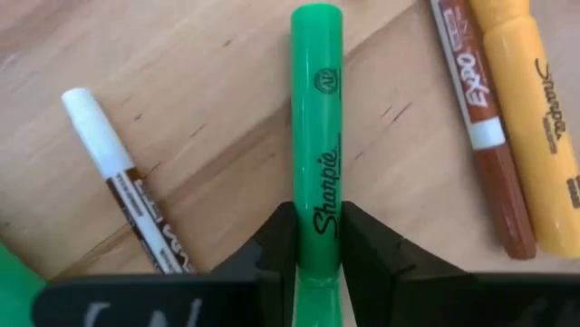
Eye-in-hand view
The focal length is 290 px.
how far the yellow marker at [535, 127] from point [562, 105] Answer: around 34 mm
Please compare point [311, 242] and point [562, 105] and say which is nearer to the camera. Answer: point [311, 242]
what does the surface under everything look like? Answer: it's light brown wood with visible grain and a few small dark marks.
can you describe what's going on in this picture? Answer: a dark gripper reaches in from the bottom edge, with a highlighter between its fingers. a few other pens lie around it on a flat surface, one off to the left and two on the right.
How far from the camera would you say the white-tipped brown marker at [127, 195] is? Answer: around 87 mm
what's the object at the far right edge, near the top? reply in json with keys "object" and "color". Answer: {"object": "sharpie marker", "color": "yellow-orange"}
